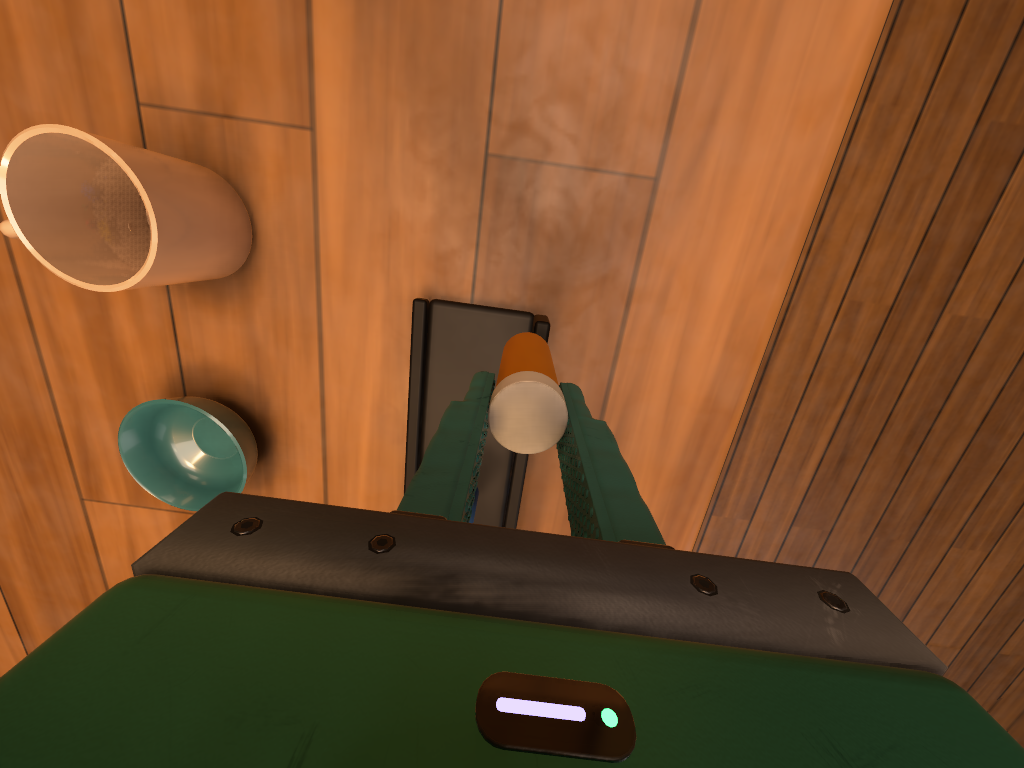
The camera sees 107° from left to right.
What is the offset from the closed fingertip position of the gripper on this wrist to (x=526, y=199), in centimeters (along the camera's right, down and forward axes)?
(0.4, -15.0, 8.8)

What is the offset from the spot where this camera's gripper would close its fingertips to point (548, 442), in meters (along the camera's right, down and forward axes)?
(0.009, 0.018, -0.044)

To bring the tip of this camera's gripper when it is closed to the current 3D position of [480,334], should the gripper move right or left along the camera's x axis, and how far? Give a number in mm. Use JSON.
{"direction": "left", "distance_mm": 33}

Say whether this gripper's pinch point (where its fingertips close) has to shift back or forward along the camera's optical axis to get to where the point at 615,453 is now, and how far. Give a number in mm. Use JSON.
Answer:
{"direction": "back", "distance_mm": 73}

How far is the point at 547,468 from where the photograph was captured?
0.374m

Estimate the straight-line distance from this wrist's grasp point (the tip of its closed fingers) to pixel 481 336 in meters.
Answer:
0.126

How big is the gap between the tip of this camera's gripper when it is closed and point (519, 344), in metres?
0.033

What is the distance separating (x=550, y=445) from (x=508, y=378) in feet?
0.112

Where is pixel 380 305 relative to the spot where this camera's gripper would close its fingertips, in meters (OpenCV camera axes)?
(-0.119, -0.075, 0.118)

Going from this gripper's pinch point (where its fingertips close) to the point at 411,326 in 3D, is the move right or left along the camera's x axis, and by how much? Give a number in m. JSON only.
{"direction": "left", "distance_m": 0.088}

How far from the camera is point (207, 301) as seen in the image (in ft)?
1.083

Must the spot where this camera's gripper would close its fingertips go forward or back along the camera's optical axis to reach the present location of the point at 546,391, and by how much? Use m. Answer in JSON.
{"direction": "back", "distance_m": 0.052}

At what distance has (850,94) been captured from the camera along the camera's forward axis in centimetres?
26.8

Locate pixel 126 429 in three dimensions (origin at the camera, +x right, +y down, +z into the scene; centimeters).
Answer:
(-32.7, 3.9, 32.5)

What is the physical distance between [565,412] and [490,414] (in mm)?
31

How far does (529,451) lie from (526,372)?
0.034 meters

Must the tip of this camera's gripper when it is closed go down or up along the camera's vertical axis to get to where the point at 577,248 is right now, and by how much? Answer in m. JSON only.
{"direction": "up", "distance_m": 0.116}

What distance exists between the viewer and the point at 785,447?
3.981 ft

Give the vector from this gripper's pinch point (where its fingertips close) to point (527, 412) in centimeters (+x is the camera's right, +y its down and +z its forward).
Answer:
(0.0, 0.4, -4.8)

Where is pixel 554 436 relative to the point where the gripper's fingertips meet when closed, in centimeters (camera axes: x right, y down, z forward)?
(1.1, 1.5, -4.5)
